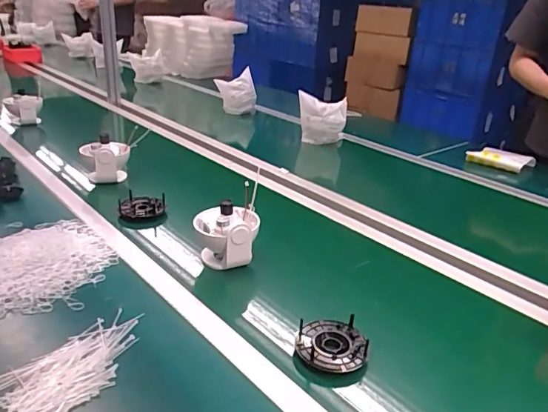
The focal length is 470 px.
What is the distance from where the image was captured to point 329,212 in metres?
1.151

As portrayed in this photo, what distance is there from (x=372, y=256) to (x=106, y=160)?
26.85 inches

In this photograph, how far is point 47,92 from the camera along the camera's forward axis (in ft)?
8.450

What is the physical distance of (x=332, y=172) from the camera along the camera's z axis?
161.0 cm

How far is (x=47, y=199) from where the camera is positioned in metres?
1.074

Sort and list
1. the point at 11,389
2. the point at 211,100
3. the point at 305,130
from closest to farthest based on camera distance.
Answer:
the point at 11,389, the point at 305,130, the point at 211,100

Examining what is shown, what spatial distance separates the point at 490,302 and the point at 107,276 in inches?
26.39

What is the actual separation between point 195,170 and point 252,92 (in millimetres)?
687

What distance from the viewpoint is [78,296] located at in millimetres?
748

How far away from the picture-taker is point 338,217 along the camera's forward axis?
1.126 m

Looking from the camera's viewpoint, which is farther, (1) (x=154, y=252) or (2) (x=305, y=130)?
(2) (x=305, y=130)

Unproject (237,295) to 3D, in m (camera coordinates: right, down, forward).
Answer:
(-0.067, 0.164, 0.862)

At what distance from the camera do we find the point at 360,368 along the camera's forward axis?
0.627 meters

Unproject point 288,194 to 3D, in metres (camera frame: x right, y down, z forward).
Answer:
(0.037, -0.029, 1.200)

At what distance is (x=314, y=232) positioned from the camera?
39.05 inches

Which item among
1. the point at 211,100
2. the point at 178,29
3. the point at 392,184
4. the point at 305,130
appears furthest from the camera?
the point at 178,29

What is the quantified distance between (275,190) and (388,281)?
0.421 metres

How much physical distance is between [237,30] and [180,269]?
209.6 centimetres

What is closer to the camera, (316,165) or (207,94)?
(316,165)

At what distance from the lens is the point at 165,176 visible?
1279mm

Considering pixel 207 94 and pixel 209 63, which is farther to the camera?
pixel 209 63

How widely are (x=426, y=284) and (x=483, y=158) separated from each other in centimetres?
75.1

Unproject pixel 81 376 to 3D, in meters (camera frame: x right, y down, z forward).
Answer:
(-0.243, 0.216, 0.594)
